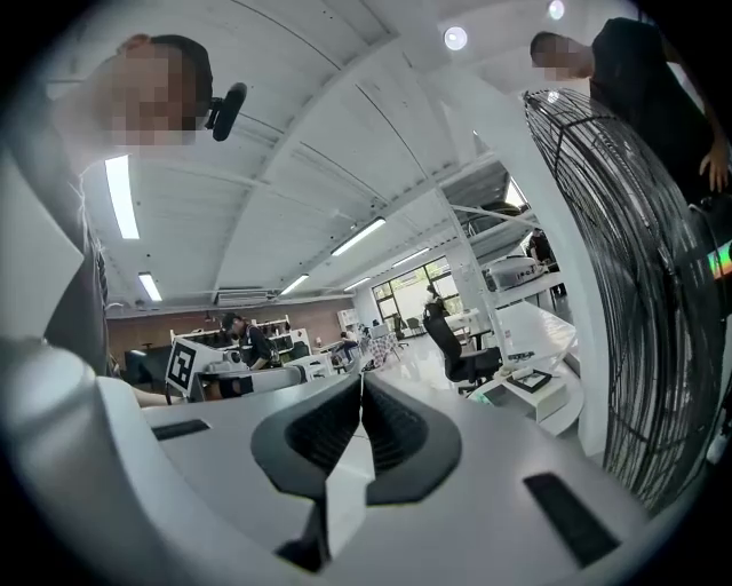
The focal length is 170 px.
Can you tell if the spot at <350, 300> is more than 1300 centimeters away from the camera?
Nope
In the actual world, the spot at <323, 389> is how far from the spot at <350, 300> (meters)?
approx 6.151 meters
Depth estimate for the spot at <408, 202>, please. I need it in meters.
2.608 meters or so.
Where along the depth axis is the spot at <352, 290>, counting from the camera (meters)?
Around 5.862 meters.
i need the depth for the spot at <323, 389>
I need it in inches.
3.3 inches, roughly.
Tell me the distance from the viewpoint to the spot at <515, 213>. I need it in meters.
Looks like 0.922 meters.
